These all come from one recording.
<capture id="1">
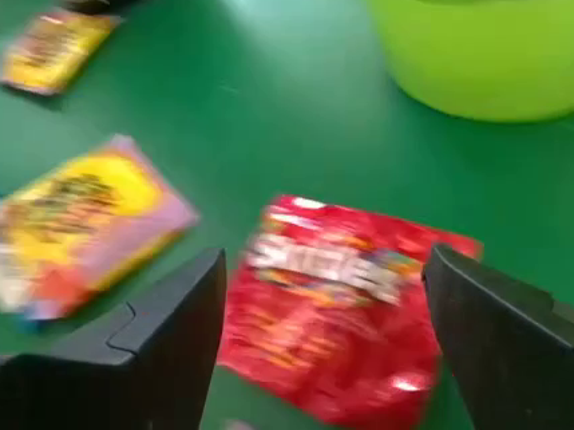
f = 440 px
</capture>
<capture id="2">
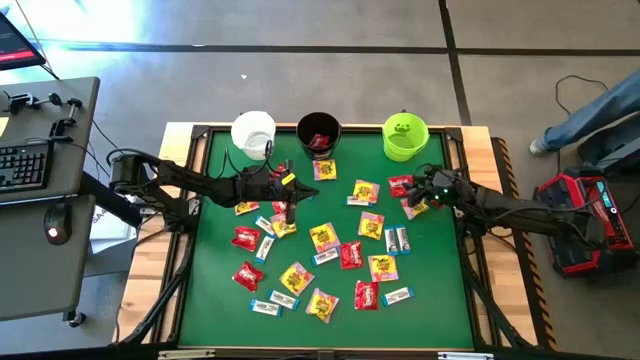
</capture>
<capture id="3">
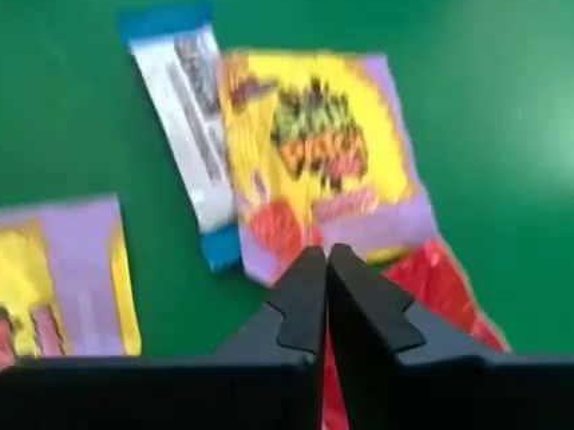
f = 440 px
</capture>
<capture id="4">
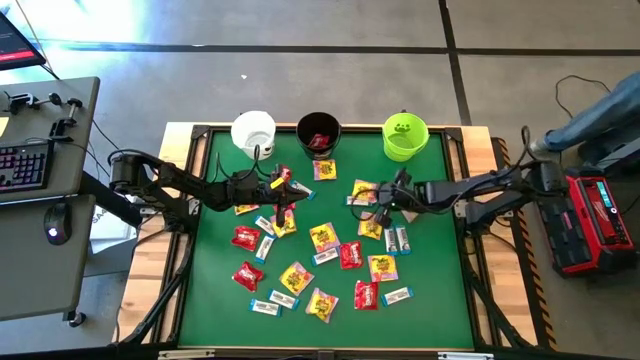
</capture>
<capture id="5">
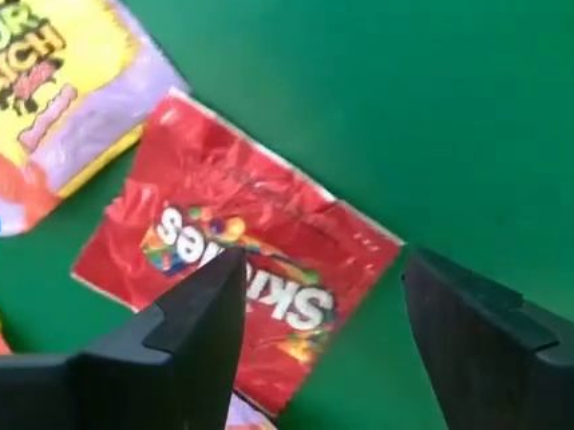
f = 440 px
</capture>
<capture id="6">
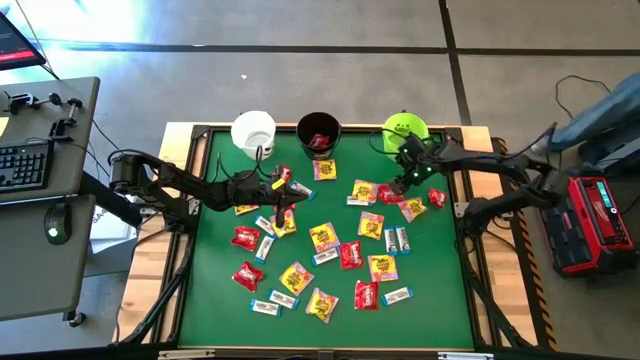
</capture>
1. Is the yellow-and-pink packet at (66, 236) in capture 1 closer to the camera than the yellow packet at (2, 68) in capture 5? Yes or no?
no
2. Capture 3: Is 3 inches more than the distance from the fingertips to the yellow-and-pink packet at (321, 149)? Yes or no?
yes
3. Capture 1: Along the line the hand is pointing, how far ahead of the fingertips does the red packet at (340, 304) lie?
1.1 inches
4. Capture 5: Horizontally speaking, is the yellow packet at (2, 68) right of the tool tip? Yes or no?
no
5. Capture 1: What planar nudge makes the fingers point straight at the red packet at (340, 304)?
right by 0.3 inches, then down by 1.2 inches
